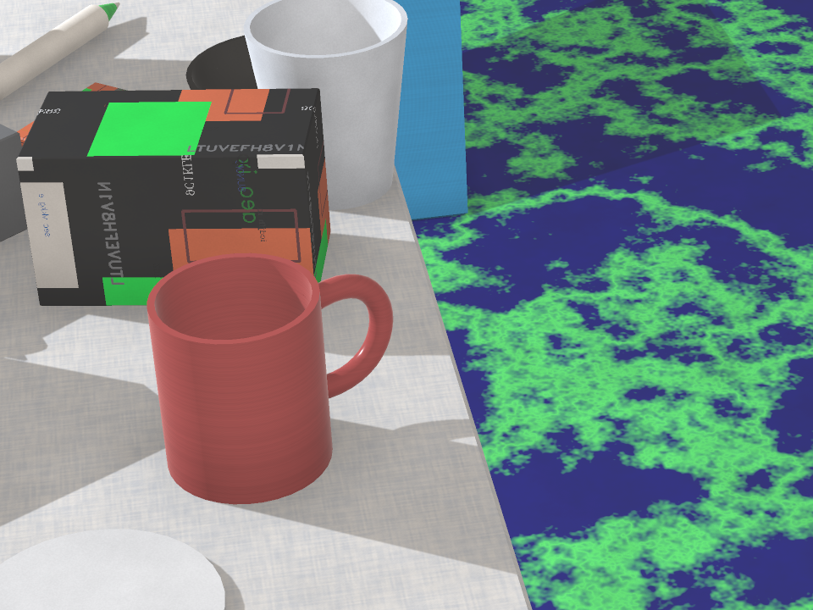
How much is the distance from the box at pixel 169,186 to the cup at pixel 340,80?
approximately 0.105 m
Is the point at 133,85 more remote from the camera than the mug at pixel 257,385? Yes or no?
yes
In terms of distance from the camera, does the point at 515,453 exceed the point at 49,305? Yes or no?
yes
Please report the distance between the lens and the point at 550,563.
approximately 1.953 m
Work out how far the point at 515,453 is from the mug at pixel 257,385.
approximately 1.293 m
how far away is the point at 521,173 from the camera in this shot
approximately 2.585 m
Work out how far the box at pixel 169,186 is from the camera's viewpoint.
approximately 0.947 m
